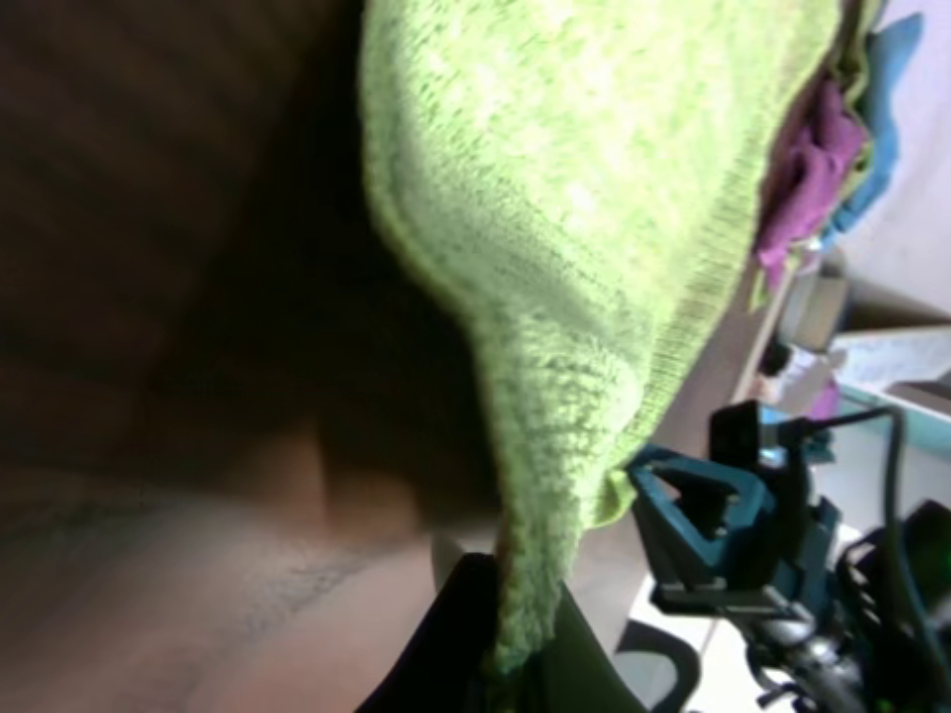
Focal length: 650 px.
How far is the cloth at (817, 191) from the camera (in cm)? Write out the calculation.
Real span: about 4.1 cm
Edges: (792, 180), (837, 200)
Span in the image = sqrt((837 - 792)^2 + (200 - 180)^2) = 49 px
Distance from the camera = focal length * real span / span in the image = 650 * 4.1 / 49 = 54.4 cm
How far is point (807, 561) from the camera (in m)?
0.301
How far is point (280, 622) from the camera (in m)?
0.120
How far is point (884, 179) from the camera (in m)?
0.594
